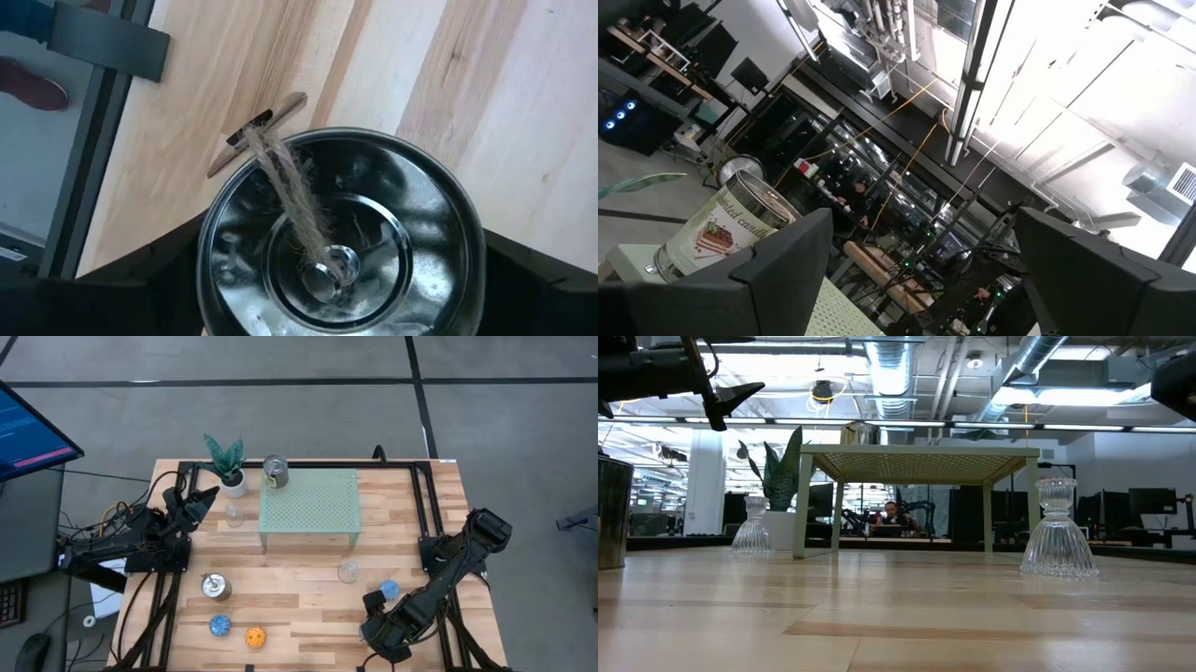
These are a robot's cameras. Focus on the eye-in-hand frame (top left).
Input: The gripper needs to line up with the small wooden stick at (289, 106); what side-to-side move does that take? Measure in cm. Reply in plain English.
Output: 1.6cm left, more or less.
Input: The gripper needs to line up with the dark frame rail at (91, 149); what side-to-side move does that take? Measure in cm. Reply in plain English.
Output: 12.6cm left, more or less.
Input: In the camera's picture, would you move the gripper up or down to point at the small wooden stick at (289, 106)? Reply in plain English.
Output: Up, as the camera sees it.
